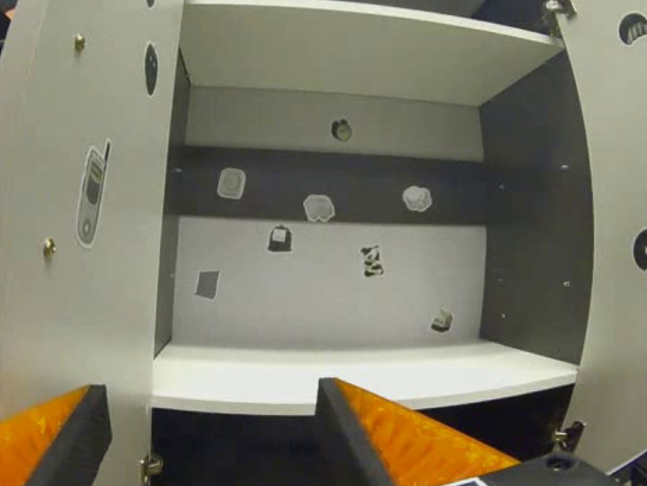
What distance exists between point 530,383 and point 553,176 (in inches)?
12.81

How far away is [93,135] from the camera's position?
7.49 inches

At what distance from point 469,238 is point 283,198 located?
0.359 m

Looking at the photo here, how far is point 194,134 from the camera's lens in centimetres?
71.5

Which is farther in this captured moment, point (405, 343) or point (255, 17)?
point (405, 343)

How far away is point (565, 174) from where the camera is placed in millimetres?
559

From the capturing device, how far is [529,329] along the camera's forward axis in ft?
2.076

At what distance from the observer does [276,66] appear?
631 millimetres

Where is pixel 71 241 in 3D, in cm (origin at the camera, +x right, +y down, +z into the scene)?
(-11.0, 0.2, 17.5)

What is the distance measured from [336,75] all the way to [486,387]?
55.3cm

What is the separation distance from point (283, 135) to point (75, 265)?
0.609 meters

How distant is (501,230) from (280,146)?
1.380 feet

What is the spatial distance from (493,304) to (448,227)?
0.582 ft

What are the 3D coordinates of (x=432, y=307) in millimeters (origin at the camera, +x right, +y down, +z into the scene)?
(204, 135, 804)

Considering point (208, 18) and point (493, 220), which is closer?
point (208, 18)

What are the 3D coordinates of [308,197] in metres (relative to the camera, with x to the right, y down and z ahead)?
(-0.025, -0.088, 0.751)

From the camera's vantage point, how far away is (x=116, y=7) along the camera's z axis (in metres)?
0.195

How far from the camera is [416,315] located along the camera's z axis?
0.800 meters

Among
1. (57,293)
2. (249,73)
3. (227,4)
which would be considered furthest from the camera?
(249,73)

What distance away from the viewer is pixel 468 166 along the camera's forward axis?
31.71 inches

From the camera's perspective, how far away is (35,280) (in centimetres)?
14.2

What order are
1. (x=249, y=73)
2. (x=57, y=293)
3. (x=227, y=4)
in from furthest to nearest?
(x=249, y=73)
(x=227, y=4)
(x=57, y=293)
